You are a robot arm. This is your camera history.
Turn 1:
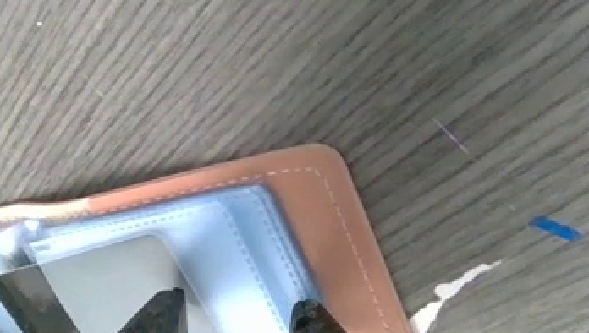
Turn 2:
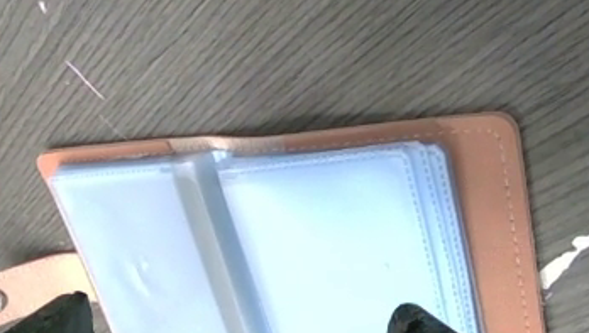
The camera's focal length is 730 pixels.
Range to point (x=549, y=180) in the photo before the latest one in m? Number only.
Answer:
0.118
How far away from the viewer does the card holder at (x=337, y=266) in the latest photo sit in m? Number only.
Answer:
0.194
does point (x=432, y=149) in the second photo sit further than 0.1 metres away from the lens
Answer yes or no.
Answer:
yes
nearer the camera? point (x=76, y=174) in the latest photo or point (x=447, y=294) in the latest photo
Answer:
point (x=447, y=294) in the latest photo
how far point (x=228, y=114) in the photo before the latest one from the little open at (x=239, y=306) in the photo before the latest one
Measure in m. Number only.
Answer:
0.046
